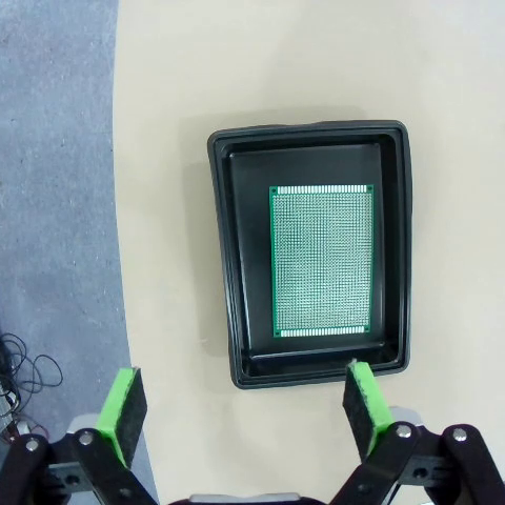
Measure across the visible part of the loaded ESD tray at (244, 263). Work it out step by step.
True span ≈ 13.4 cm
Edges: (222, 261), (410, 242)
Apparent span = √((410 − 222)² + (261 − 242)²) = 189 px
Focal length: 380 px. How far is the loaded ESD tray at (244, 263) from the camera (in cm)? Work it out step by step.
Distance = focal length × true span / apparent span = 380 × 13.4 / 189 = 26.9 cm
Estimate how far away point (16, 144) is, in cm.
111.3
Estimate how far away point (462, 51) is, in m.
0.245
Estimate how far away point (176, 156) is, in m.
0.273
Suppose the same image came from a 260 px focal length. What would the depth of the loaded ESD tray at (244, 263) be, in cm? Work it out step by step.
Distance = focal length × true span / apparent span = 260 × 13.4 / 189 = 18.4 cm
